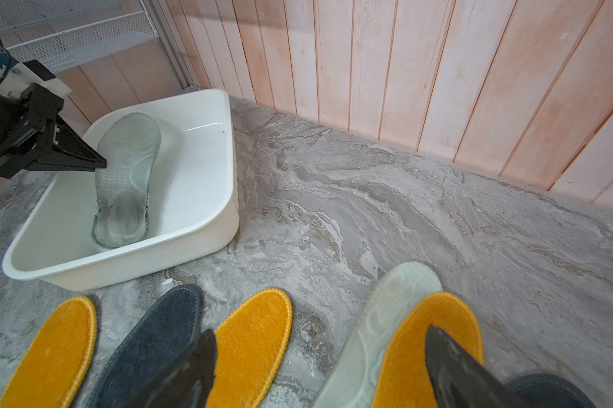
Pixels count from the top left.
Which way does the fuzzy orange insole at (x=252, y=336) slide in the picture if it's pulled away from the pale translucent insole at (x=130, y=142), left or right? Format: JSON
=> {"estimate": "right"}
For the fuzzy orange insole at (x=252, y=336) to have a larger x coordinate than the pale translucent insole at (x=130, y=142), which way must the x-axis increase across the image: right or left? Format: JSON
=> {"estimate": "right"}
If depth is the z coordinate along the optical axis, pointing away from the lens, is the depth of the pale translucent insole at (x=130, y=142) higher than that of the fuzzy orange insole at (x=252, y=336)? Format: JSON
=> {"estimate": "yes"}
